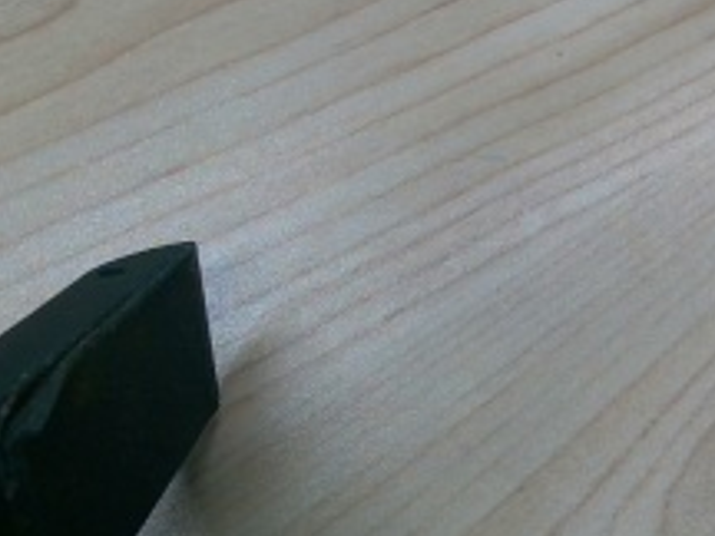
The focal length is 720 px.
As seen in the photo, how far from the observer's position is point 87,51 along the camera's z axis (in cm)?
11.0

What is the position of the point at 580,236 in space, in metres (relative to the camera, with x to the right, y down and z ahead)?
(0.027, -0.004, 0.086)

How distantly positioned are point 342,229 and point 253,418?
25 millimetres

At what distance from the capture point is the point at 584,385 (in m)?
0.078

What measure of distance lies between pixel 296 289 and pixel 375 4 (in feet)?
0.152

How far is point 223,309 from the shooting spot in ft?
0.291

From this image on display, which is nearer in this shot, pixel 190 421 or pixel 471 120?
pixel 190 421

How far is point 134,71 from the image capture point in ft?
0.351

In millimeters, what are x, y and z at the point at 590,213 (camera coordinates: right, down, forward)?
(29, -7, 87)

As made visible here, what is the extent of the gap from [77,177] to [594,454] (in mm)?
73

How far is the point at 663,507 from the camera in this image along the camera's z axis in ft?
0.231

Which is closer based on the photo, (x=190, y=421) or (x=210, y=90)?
(x=190, y=421)

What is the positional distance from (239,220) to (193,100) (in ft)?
0.068

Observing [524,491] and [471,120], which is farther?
[471,120]

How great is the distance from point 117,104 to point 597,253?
68 mm

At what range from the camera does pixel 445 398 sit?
0.260 feet

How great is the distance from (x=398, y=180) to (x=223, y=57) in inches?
1.29

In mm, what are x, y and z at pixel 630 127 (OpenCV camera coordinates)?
(36, -19, 91)

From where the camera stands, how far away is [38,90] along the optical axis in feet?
0.353

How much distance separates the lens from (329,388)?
0.082m

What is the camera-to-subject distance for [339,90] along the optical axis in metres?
0.101
